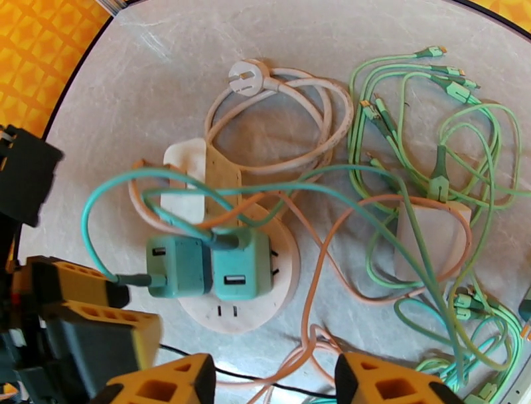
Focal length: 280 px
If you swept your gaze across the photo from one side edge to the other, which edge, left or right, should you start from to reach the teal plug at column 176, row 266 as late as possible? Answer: right
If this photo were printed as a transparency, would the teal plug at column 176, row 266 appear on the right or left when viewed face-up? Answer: left
